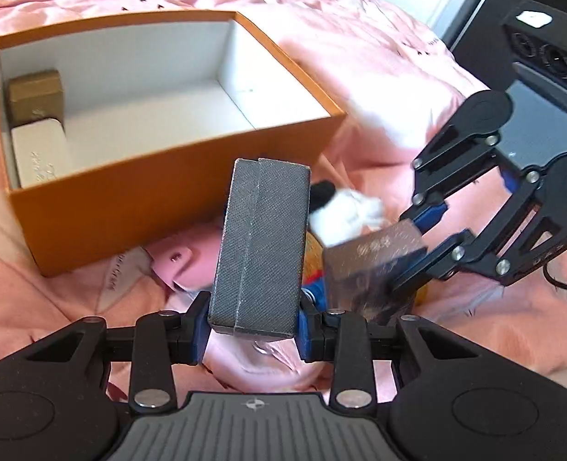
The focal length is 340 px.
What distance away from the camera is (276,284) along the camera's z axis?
0.115 meters

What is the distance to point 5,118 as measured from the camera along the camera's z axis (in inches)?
9.03

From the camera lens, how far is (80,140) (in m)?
0.306

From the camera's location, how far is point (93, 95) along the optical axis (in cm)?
33.6

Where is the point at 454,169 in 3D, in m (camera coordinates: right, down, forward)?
(0.107, -0.036, 0.192)

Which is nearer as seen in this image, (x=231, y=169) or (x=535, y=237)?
(x=535, y=237)

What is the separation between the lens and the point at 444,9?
1.714m

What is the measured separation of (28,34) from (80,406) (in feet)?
1.135

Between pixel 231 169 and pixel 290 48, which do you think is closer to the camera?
pixel 231 169

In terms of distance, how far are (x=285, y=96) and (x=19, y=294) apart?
12.73 inches

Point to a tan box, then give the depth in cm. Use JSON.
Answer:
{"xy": [36, 95], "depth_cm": 24.9}

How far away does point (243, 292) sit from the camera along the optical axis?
0.112 metres

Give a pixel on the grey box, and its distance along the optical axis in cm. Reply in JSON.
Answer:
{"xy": [259, 247], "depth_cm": 11.8}

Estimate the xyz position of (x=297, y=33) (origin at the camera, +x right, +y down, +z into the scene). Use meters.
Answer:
(0.026, -0.288, 0.445)

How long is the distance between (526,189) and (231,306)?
16.2 cm

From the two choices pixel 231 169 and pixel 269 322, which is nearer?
pixel 269 322

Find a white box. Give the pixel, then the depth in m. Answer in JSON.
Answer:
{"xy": [40, 155], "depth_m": 0.246}

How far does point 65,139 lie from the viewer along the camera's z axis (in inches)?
10.73

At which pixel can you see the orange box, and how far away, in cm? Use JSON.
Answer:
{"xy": [143, 194], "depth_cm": 22.1}

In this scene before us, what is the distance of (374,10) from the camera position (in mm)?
916

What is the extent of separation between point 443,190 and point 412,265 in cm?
5.6
